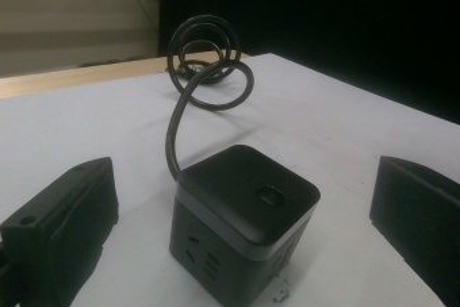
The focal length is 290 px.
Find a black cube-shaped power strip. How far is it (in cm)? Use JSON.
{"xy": [245, 202], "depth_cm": 13.9}
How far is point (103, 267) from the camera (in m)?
0.161
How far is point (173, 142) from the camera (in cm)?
21.4
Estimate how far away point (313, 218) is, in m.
0.222
